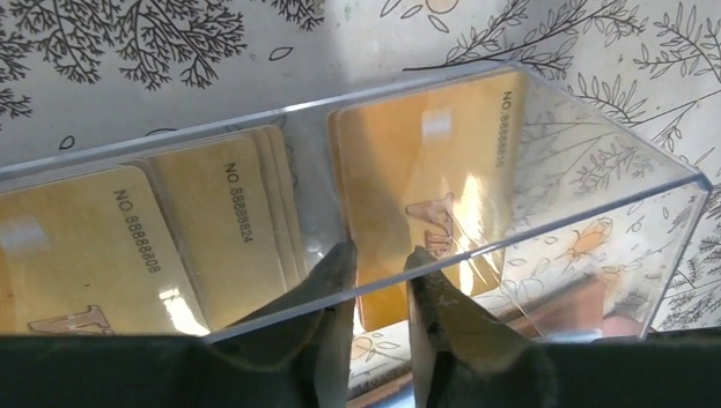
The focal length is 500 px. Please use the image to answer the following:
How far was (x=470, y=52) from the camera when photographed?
12.9cm

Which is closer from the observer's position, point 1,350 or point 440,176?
point 1,350

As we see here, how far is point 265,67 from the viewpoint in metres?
0.114

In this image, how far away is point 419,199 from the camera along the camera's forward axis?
0.484ft

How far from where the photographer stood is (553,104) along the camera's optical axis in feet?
0.485

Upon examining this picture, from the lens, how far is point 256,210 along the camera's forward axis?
5.19 inches

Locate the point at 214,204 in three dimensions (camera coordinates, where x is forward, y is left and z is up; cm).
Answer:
(12.6, 3.6, 0.0)

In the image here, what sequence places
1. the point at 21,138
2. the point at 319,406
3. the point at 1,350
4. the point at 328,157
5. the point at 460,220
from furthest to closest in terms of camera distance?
1. the point at 460,220
2. the point at 328,157
3. the point at 21,138
4. the point at 319,406
5. the point at 1,350

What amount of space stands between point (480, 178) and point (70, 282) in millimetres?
115

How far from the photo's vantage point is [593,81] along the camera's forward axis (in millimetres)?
148

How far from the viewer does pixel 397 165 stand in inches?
5.50

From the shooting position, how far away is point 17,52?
0.097 meters

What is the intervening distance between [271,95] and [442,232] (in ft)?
0.230

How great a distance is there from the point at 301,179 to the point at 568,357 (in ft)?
0.344

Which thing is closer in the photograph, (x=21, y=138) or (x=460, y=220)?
(x=21, y=138)

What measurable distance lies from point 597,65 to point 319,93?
8.6 cm

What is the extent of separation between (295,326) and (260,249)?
0.183 ft

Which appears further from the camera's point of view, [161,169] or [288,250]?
[288,250]

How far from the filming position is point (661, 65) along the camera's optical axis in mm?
153

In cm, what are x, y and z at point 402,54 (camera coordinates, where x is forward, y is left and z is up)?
(12.3, -1.0, 3.7)

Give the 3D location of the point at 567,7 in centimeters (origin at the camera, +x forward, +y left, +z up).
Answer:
(13.0, -5.6, 5.3)

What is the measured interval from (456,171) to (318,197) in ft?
0.138

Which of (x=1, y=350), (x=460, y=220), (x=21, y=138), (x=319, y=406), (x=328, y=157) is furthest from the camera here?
(x=460, y=220)
